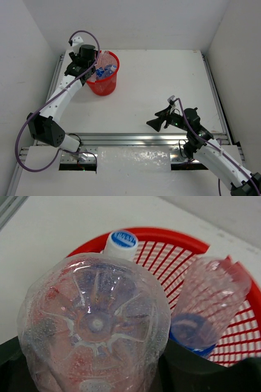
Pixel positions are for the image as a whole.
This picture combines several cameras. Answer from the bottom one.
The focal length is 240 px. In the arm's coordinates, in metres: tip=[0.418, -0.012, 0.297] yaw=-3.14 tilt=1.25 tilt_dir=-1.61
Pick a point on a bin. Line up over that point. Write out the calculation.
Bin: at (247, 329)
Going straight down, the gripper lands at: (83, 363)
Offset right in the image ≈ 0.183 m
Offset up in the image ≈ 0.022 m
Image right, in the arm's axes = (cos(yaw), sin(yaw)) = (cos(-3.14), sin(-3.14)) = (-1.000, -0.002)
Image up, in the arm's axes = (-sin(yaw), cos(yaw)) = (0.002, -1.000)
Move = offset right * image right + offset up * image up = 0.183 * (-1.000, -0.002) + 0.022 * (0.002, -1.000) = (-0.183, -0.022) m
Goal = tip + move = (0.418, -0.012) + (-0.183, -0.022) = (0.235, -0.034) m
Length of the move = sqrt((-0.183)^2 + (-0.022)^2) = 0.184 m
Lined up to begin with (within 0.02 m)? 0.184 >= 0.02, so no
